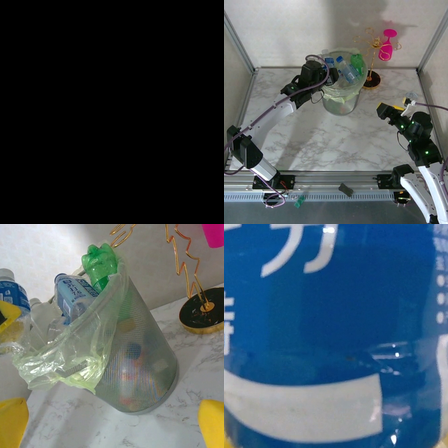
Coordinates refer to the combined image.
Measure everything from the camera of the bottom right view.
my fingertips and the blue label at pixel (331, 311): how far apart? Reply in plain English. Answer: The blue label at pixel (331, 311) sits 5.1 cm from the gripper's fingertips.
